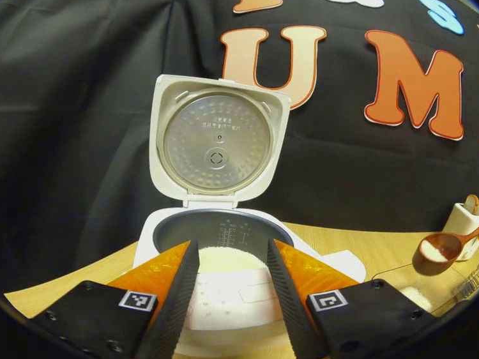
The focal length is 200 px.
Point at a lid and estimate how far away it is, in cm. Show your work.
Pixel: (219, 120)
Opposite edges: (149, 138), (280, 149)
Span in the image = √((280 − 149)² + (149 − 138)²) = 131 px
Real span ≈ 24.3 cm
Distance from the camera = focal length × real span ÷ span in the image = 200 × 24.3 ÷ 131 = 37.1 cm
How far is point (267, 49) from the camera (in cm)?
52.9
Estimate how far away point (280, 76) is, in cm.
52.6
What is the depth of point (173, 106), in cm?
32.0
